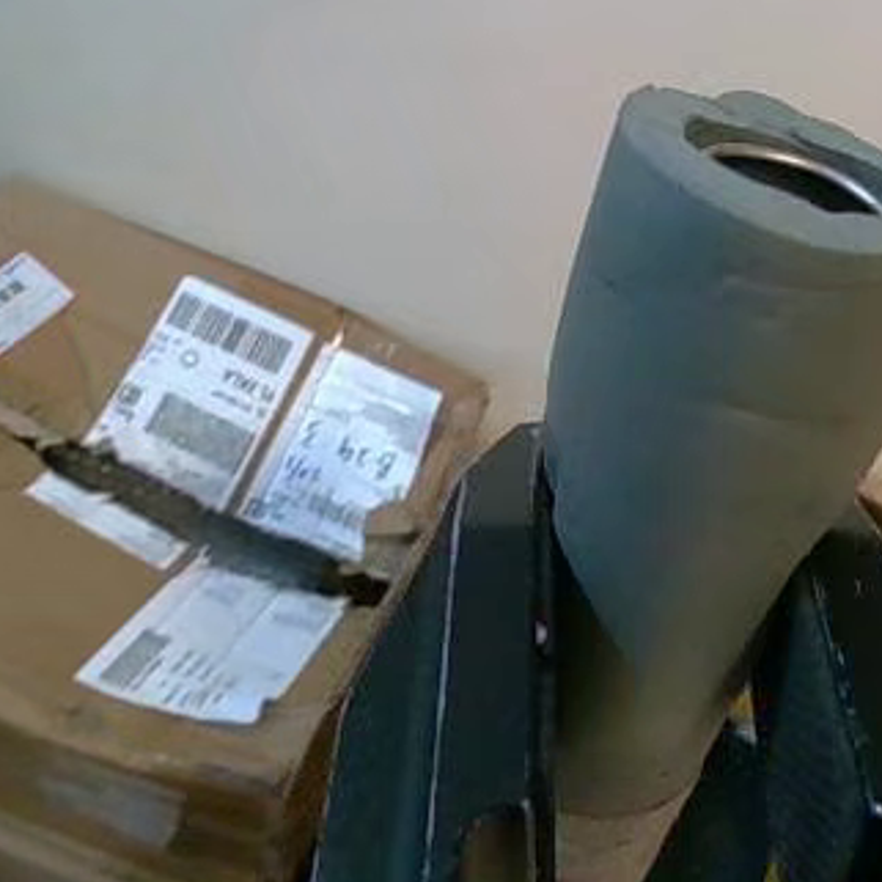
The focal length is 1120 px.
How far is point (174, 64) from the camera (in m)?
0.635
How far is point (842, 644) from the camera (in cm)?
7.1
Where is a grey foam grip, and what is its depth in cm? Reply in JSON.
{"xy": [756, 322], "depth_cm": 6.6}
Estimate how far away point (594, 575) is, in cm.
7.9
